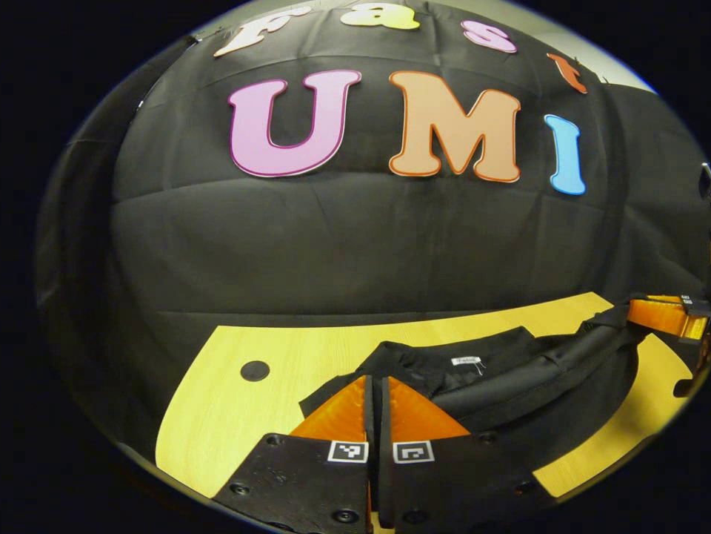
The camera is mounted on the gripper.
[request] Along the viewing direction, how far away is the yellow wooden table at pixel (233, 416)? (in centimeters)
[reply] About 22.3 cm.
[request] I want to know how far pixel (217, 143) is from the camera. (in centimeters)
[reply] About 37.1 cm.
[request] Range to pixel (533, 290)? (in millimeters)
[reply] About 538 mm.
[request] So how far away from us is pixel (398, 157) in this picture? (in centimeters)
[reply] About 39.7 cm.
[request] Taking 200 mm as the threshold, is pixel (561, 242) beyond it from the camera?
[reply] Yes.
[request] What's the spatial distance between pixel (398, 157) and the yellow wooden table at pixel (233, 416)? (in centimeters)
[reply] About 55.3 cm.
